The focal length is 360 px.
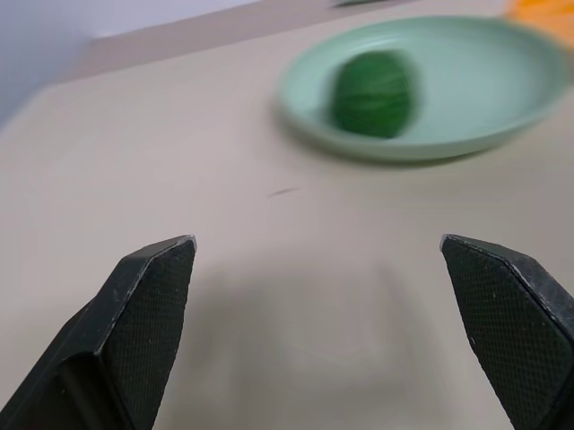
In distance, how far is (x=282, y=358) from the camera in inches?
5.26

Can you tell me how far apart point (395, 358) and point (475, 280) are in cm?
5.0

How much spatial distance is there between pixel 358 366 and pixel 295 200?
0.333 feet

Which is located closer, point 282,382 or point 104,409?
point 104,409

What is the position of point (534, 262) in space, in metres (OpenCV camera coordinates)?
(0.052, 0.010, 0.074)

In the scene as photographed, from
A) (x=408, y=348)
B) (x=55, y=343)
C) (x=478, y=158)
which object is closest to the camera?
(x=55, y=343)

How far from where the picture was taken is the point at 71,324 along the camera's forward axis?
0.062 metres

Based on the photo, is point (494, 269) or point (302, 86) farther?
point (302, 86)

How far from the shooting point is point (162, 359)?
0.255ft

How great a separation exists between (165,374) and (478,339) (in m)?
0.074

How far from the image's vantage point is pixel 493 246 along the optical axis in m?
0.085

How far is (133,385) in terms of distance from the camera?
65mm

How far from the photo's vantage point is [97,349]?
56 mm

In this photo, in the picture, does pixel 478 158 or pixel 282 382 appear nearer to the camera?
pixel 282 382

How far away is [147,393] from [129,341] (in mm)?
14

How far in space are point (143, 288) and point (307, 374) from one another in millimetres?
81

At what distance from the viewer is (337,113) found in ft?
0.745

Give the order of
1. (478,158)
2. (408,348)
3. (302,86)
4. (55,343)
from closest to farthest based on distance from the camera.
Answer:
(55,343) → (408,348) → (478,158) → (302,86)

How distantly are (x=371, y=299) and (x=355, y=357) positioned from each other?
0.085ft

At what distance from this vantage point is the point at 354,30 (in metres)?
0.299

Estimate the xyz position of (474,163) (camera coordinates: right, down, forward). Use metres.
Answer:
(0.106, -0.030, 0.198)

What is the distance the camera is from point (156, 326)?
0.075 m

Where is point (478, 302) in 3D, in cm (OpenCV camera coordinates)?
(4.6, 2.1, 8.4)
